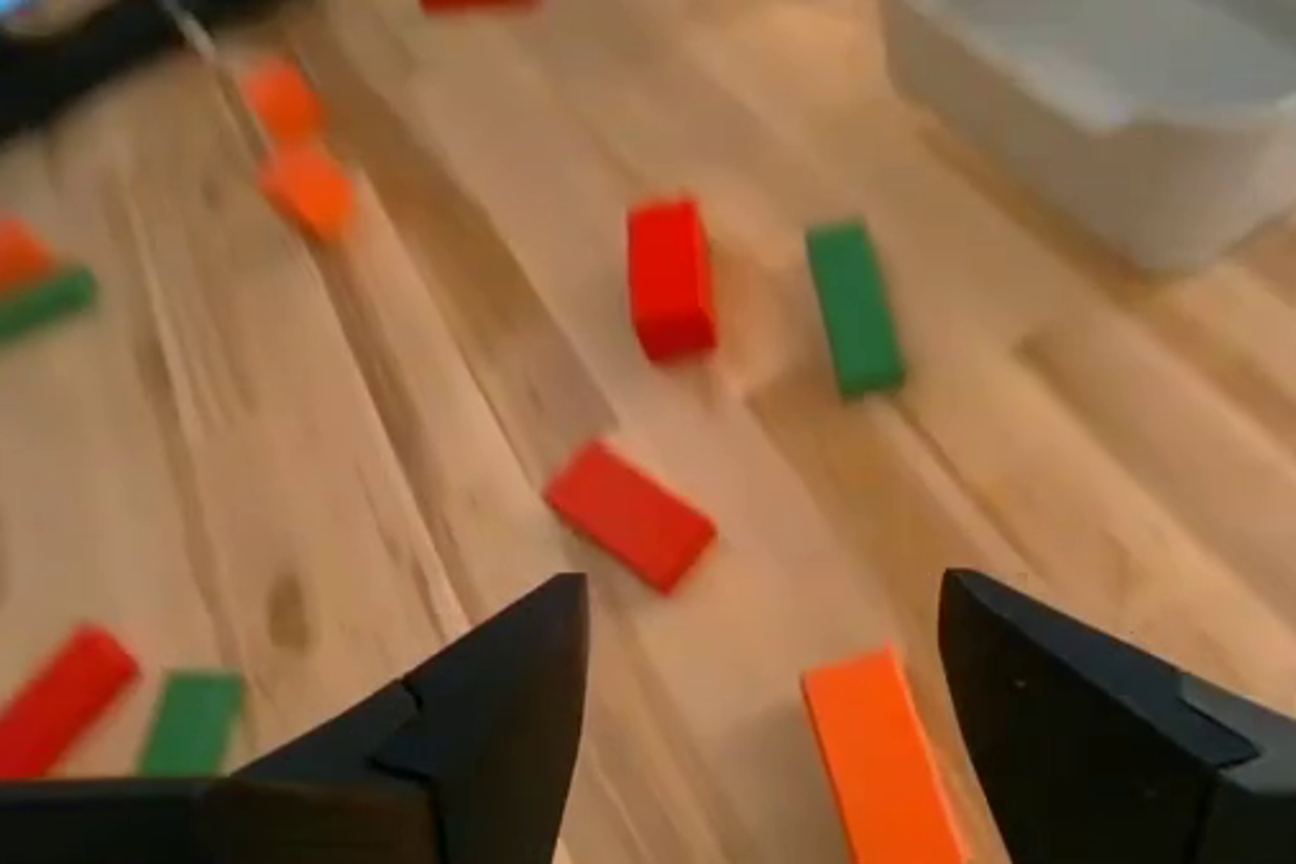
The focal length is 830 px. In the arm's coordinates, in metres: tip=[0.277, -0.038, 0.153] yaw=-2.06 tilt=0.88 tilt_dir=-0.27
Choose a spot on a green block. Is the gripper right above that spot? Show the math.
Green block: at (865, 346)
Going straight down, the gripper lands at: (862, 762)
Gap right in the image ≈ 0.013 m
Gap up in the image ≈ 0.148 m
Image right, in the arm's axes = (cos(yaw), sin(yaw)) = (cos(-2.06), sin(-2.06)) = (-0.470, -0.883)
Image up, in the arm's axes = (-sin(yaw), cos(yaw)) = (0.883, -0.470)
Move = gap right · image right + gap up · image up = 0.013 · (-0.470, -0.883) + 0.148 · (0.883, -0.470) = (0.125, -0.081) m
Target = tip + move = (0.277, -0.038) + (0.125, -0.081) = (0.402, -0.119) m
Length of the move = √(0.125² + (-0.081)²) = 0.149 m
Lined up (within 0.02 m)? 0.149 ≥ 0.02, so no
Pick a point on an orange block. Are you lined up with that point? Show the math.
Orange block: at (860, 701)
Going straight down, the gripper lands at: (862, 762)
Gap right in the image ≈ 0.000 m
Gap up in the image ≈ 0.016 m
Image right, in the arm's axes = (cos(yaw), sin(yaw)) = (cos(-2.06), sin(-2.06)) = (-0.470, -0.883)
Image up, in the arm's axes = (-sin(yaw), cos(yaw)) = (0.883, -0.470)
Move = gap right · image right + gap up · image up = 0.000 · (-0.470, -0.883) + 0.016 · (0.883, -0.470) = (0.014, -0.008) m
Target = tip + move = (0.277, -0.038) + (0.014, -0.008) = (0.291, -0.046) m
Length of the move = √(0.014² + (-0.008)²) = 0.016 m
Lined up (within 0.02 m)? 0.016 < 0.02, so yes
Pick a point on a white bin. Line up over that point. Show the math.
White bin: at (1187, 154)
Going straight down, the gripper lands at: (862, 762)
Gap right in the image ≈ 0.116 m
Gap up in the image ≈ 0.166 m
Image right, in the arm's axes = (cos(yaw), sin(yaw)) = (cos(-2.06), sin(-2.06)) = (-0.470, -0.883)
Image up, in the arm's axes = (-sin(yaw), cos(yaw)) = (0.883, -0.470)
Move = gap right · image right + gap up · image up = 0.116 · (-0.470, -0.883) + 0.166 · (0.883, -0.470) = (0.092, -0.180) m
Target = tip + move = (0.277, -0.038) + (0.092, -0.180) = (0.369, -0.218) m
Length of the move = √(0.092² + (-0.180)²) = 0.202 m
Lined up to begin with (within 0.02 m)? 0.202 ≥ 0.02, so no
